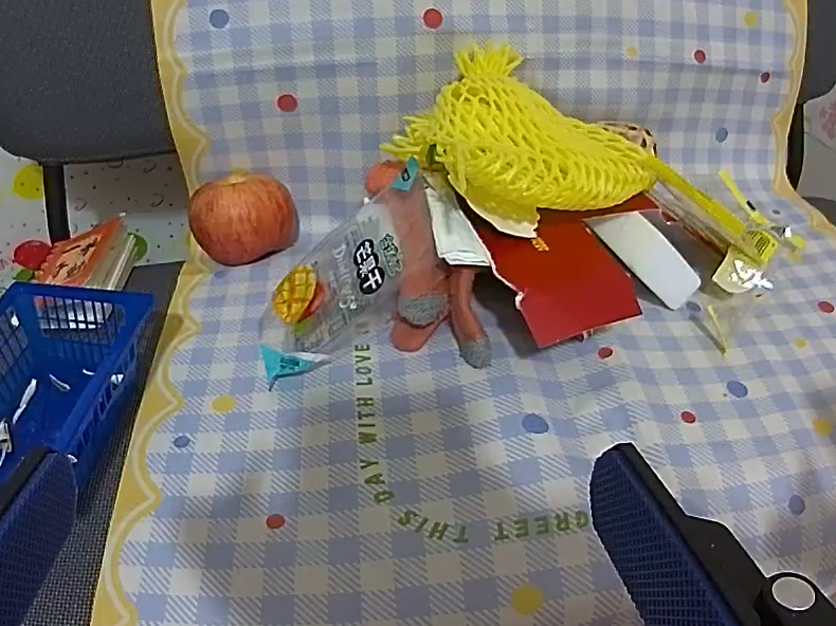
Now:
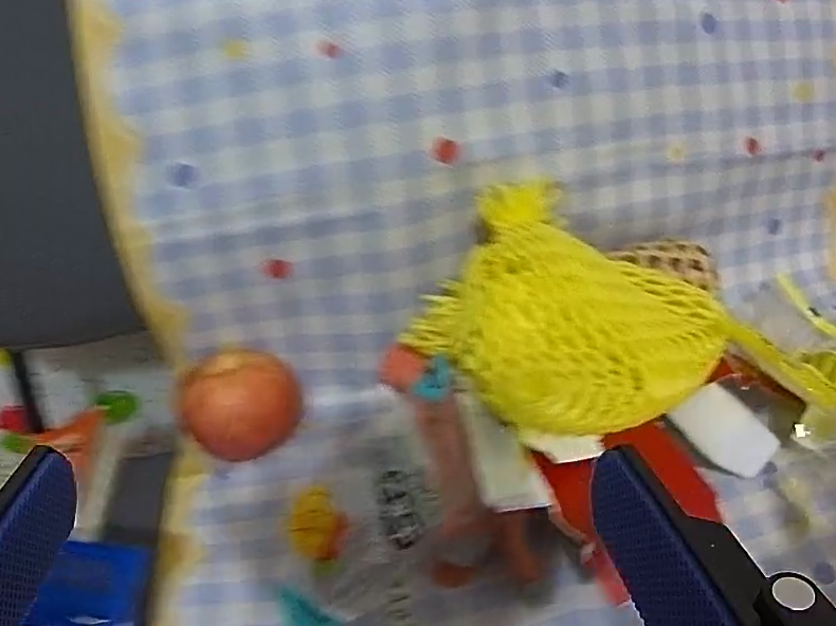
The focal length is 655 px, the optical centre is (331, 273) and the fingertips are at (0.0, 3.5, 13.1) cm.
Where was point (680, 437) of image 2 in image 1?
[610, 251]
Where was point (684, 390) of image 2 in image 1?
[610, 196]
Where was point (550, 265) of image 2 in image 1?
[505, 96]
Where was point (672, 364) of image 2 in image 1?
[599, 170]
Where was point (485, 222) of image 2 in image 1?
[459, 72]
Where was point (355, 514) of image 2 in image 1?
[330, 280]
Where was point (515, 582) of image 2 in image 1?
[461, 342]
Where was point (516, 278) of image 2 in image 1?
[477, 99]
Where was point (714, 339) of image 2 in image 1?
[640, 171]
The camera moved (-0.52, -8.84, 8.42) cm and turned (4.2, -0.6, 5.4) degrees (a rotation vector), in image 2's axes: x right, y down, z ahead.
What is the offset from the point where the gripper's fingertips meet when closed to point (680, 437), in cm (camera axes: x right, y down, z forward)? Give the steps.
Match in image 1: (610, 251)
Lens distortion: too large to triangulate
Estimated depth ≈ 30.9 cm
Right of the camera ≈ 18.8 cm
Down from the camera ≈ 8.8 cm
Offset = (right, down, depth) - fingertips = (18.8, 8.8, 30.9) - (0.0, 3.5, 13.1) = (18.8, 5.3, 17.8) cm
Would the fingertips close on that exact spot? no
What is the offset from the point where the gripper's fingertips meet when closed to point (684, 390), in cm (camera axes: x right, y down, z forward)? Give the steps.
Match in image 1: (610, 196)
Lens distortion: too large to triangulate
Estimated depth ≈ 26.7 cm
Right of the camera ≈ 16.3 cm
Down from the camera ≈ 5.4 cm
Offset = (right, down, depth) - fingertips = (16.3, 5.4, 26.7) - (0.0, 3.5, 13.1) = (16.3, 1.9, 13.6) cm
Would the fingertips close on that exact spot? no
